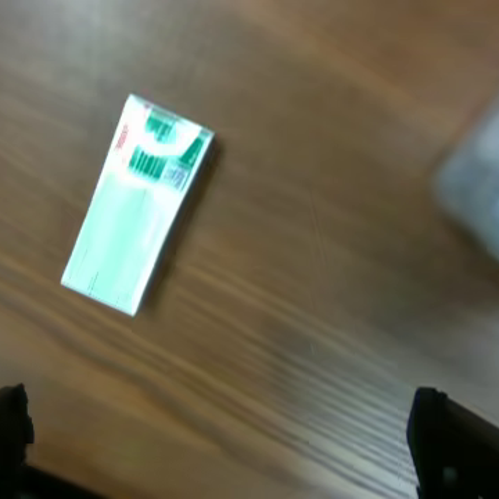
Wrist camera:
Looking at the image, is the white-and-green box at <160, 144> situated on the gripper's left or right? left
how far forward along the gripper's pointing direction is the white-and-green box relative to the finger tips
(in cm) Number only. 17.8
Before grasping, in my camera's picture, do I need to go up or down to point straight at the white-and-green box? up
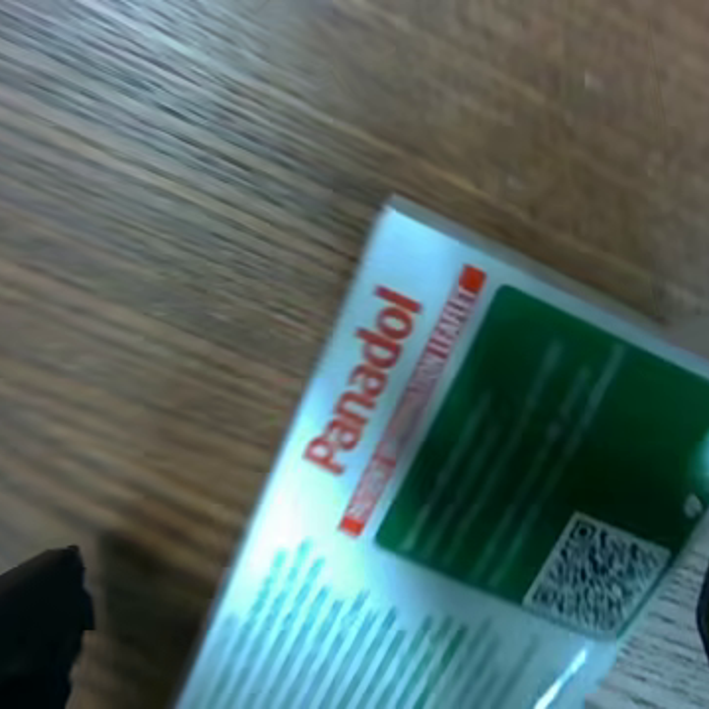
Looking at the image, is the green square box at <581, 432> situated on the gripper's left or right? right
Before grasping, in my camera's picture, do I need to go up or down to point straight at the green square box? up
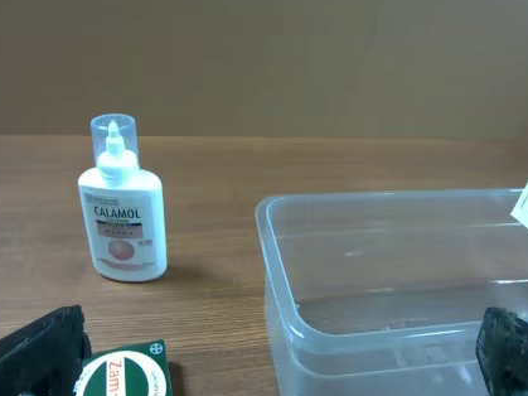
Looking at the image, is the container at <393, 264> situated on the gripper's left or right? right
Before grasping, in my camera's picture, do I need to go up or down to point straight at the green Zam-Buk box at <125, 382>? down
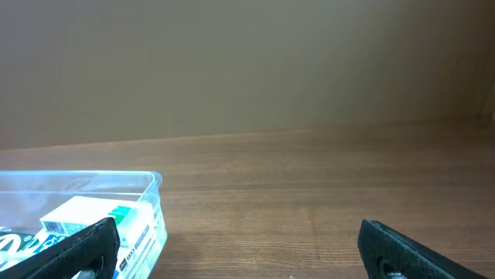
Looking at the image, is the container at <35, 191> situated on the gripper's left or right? left
